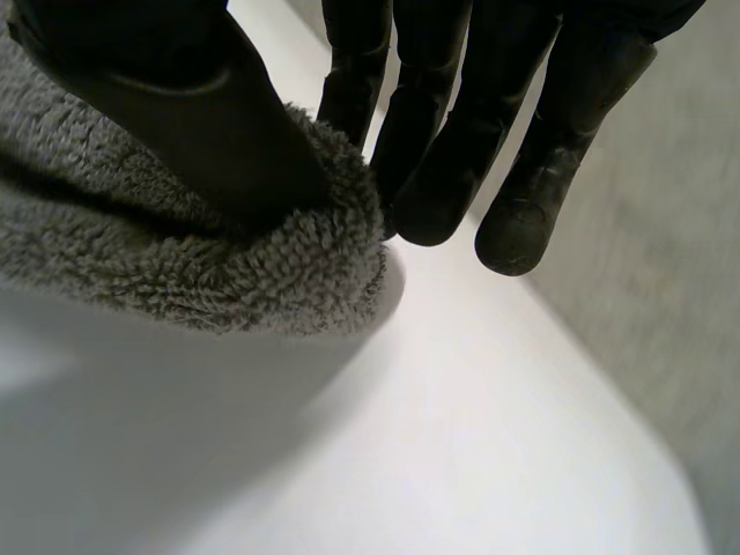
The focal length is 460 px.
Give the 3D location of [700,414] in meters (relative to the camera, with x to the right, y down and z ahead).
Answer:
(0.408, 0.172, 0.551)

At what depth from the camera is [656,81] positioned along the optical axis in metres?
0.550

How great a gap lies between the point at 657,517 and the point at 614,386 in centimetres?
15.3

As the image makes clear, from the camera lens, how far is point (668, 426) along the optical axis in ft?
1.863

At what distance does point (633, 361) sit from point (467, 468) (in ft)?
1.195

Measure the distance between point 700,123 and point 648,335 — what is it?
0.860ft

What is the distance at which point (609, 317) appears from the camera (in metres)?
0.594

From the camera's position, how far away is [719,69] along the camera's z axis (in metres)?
0.518

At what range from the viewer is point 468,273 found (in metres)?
0.529

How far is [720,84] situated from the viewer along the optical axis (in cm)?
51.9

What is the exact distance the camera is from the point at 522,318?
0.551 meters

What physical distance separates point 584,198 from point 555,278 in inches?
4.43

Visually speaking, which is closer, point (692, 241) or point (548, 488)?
point (548, 488)

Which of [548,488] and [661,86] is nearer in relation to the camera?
[548,488]

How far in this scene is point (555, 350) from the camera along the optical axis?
21.99 inches

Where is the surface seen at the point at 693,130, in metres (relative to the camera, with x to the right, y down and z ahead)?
(0.388, -0.170, 0.534)

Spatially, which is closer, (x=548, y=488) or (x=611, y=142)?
(x=548, y=488)

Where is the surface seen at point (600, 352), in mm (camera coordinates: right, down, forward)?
(312, 104, 602)

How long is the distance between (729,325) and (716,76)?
0.948 ft

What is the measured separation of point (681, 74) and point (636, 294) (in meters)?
0.268

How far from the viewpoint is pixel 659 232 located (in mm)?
559
